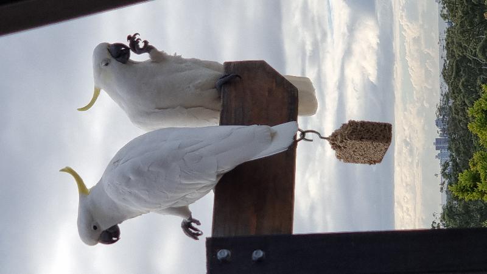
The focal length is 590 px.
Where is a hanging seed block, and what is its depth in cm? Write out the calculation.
Location: (361, 141)
Edge pixels: (331, 145), (391, 137)
Apparent size = √((391 - 331)² + (145 - 137)²) = 61 px
Physical size ≈ 12.0 cm
Depth = focal length · physical size / apparent size = 590 · 12.0 / 61 = 116.1 cm
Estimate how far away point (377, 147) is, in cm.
117.9
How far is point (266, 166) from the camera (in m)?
1.06
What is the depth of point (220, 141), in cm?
102.6
